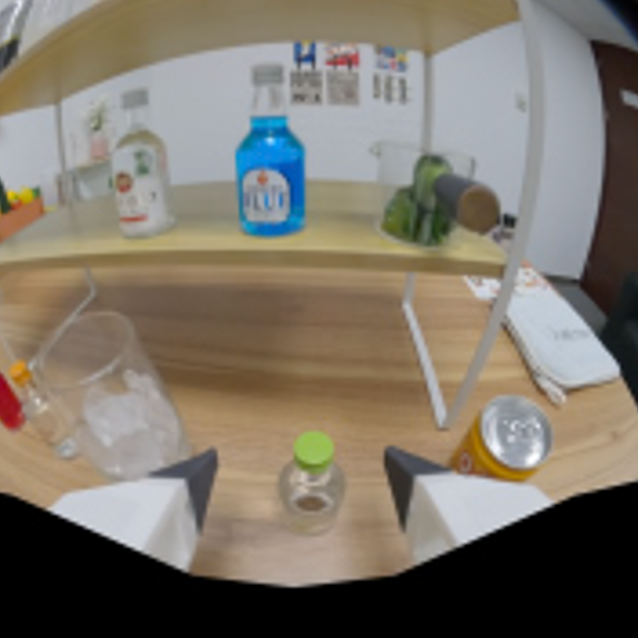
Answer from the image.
I want to know how far the spot at pixel [230, 172] is from the camera. (in cm)
178.0 centimetres.
distance from the red label at pixel [125, 183] to the blue bottle at pixel [266, 175]? (in cm)
8.9 centimetres.
Checking: how far is the two-level wooden shelf at pixel [233, 248] from my camera right now? (in cm)
16.1 centimetres.
More than 10 centimetres between the camera and the red label at pixel [125, 183]?
Yes.
Find the depth of the white booklet at pixel [556, 335]. (in cm)
33.1 centimetres.
I want to know how far the gold can at pixel [509, 436] is from the two-level wooden shelf at pixel [233, 248]. (in cm)
18.1 centimetres.
Depth order question: does the spot at pixel [320, 371] come after the blue bottle at pixel [266, 175] going away from the camera?
Yes.
So how far away from us is the green cap at pixel [313, 447] in this picture? (in cm)
12.7 centimetres.
